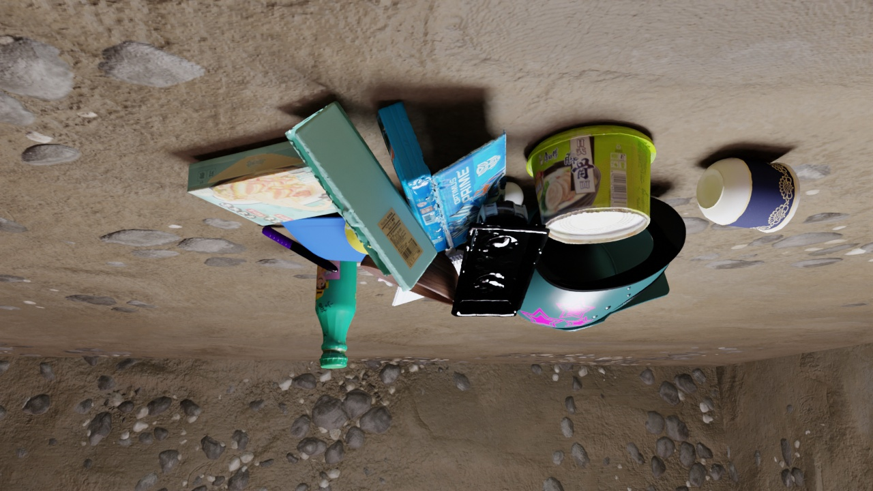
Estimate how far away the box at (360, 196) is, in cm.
61.5
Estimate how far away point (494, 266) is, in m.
0.739
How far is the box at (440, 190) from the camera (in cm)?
71.6
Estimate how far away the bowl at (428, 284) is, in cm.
87.3
